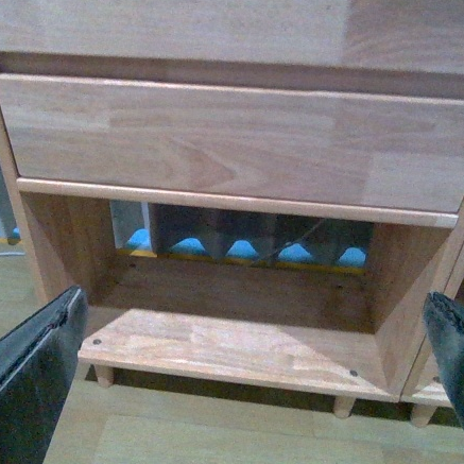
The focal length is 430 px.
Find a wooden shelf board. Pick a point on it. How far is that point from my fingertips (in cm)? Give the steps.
Where the fingertips would meet: at (253, 304), depth ≈ 10.2 cm
Wooden shelf board: at (293, 330), depth ≈ 76.1 cm
Ahead = object depth − fingertip depth = 76.1 − 10.2 = 65.9 cm
Right of the fingertips ≈ 13.0 cm
Down from the fingertips ≈ 18.6 cm
Straight-line distance = √(ahead² + right² + down²) = √(65.9² + 13.0² + 18.6²) = 69.7 cm
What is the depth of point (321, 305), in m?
0.818
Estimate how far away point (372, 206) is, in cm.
48.5
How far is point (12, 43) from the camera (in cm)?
43.6
